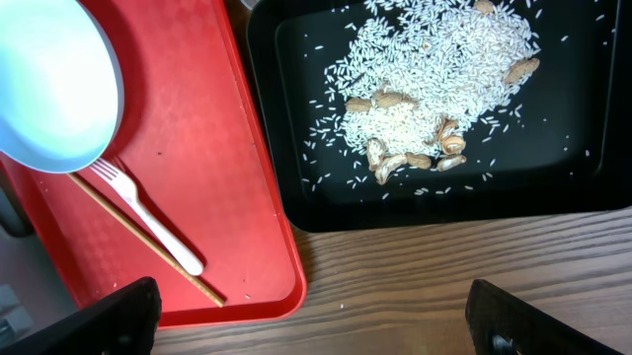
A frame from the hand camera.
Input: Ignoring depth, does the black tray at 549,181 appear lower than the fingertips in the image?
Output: No.
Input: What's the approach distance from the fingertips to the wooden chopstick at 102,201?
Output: 23.0cm.
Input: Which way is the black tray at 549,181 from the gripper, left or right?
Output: Right.
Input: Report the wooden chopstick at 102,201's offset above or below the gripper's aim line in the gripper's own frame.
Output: Down 9.7cm.
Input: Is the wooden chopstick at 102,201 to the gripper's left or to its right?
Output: Left.
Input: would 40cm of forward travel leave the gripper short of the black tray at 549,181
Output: No.
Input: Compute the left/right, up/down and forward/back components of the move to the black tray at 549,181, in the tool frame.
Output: Right 19.5cm / down 4.2cm / forward 16.8cm.
